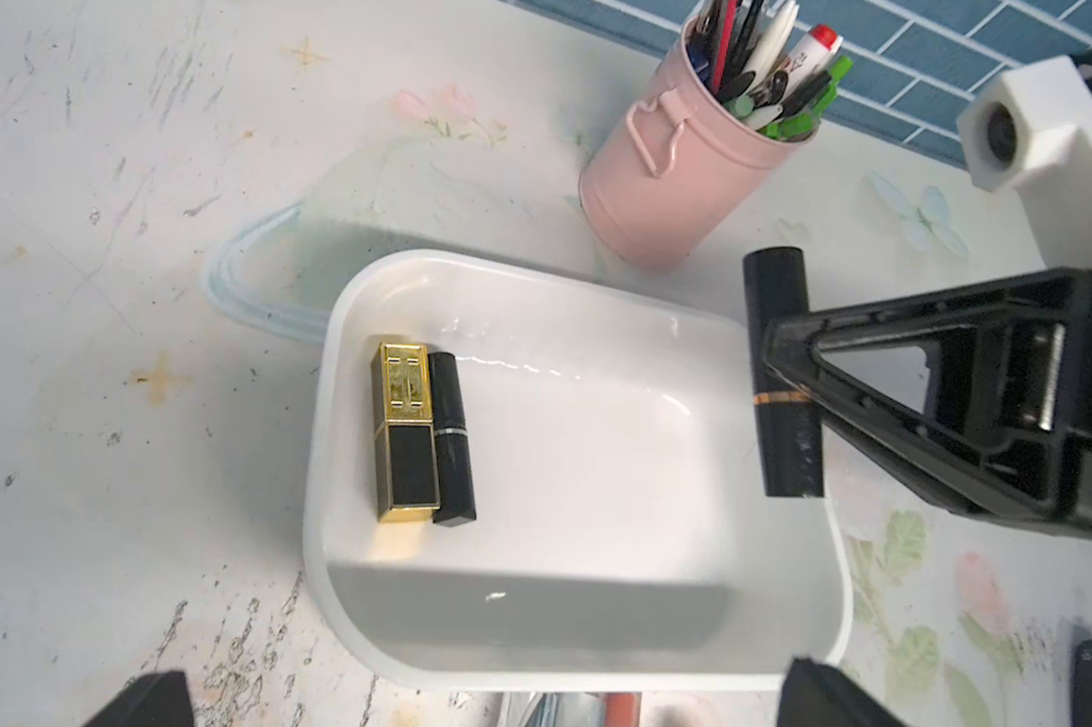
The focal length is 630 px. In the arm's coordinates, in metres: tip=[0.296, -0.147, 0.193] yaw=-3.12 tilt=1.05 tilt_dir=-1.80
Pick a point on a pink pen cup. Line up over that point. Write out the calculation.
Pink pen cup: at (676, 168)
Where the gripper would land: (294, 701)
Offset right in the image ≈ 0.165 m
Offset up in the image ≈ 0.245 m
Image right, in the arm's axes = (cos(yaw), sin(yaw)) = (cos(-3.12), sin(-3.12)) = (-1.000, -0.022)
Image up, in the arm's axes = (-sin(yaw), cos(yaw)) = (0.022, -1.000)
Move = offset right × image right + offset up × image up = 0.165 × (-1.000, -0.022) + 0.245 × (0.022, -1.000) = (-0.160, -0.249) m
New position = tip + move = (0.296, -0.147) + (-0.160, -0.249) = (0.136, -0.396) m
Length of the move = √((-0.160)² + (-0.249)²) = 0.296 m
Lined up to begin with (within 0.02 m)? 0.296 ≥ 0.02, so no
